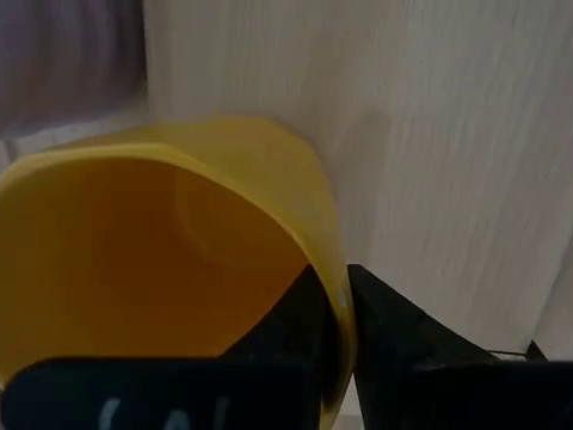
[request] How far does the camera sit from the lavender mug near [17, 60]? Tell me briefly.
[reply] The depth at the lavender mug near [17, 60] is 113mm.
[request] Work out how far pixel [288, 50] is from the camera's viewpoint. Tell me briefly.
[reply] The z-distance from the camera to pixel [288, 50] is 150mm.
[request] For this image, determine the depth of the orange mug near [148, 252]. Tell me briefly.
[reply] The orange mug near [148, 252] sits 149mm from the camera.
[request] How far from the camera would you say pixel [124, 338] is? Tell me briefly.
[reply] Pixel [124, 338] has a depth from the camera of 122mm.
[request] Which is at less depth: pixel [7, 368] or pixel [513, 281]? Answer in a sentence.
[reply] For pixel [7, 368] versus pixel [513, 281], closer to the camera is pixel [7, 368].
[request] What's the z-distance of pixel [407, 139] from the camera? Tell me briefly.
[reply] Measured from the camera, pixel [407, 139] is 159mm away.
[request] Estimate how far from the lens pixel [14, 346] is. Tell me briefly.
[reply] Pixel [14, 346] appears at a camera distance of 98mm.
